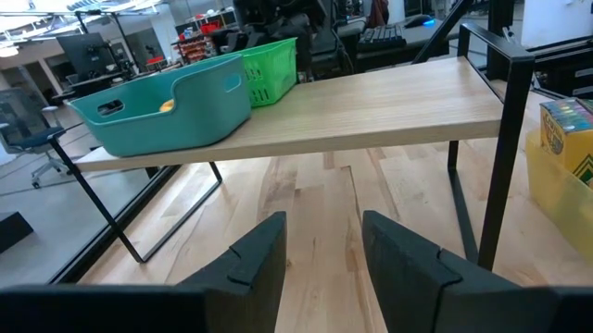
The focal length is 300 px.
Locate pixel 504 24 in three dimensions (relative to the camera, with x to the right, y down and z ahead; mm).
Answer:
(435, -308, 629)

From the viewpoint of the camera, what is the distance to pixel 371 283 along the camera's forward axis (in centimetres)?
26.2

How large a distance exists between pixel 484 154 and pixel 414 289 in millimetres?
420

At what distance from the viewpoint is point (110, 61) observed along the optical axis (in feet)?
10.049

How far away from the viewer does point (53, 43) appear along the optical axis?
9.565 feet

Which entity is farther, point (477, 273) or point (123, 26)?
point (123, 26)

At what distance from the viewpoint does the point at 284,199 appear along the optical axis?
42.6 cm

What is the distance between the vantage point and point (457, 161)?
412 mm

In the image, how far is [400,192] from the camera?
37.6 cm

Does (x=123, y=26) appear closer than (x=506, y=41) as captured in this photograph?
No

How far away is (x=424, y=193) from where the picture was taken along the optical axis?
1.188 ft

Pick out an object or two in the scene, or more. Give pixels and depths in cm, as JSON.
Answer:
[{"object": "board", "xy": [371, 106], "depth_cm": 24.8}]

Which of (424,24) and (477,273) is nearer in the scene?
(477,273)

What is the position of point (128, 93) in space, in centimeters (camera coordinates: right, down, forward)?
(-19.3, -8.5, 33.6)

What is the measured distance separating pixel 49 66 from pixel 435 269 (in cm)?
399.0

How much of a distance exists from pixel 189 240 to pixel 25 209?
353.8 centimetres

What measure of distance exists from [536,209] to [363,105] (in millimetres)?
205

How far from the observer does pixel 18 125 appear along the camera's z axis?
9.907 ft
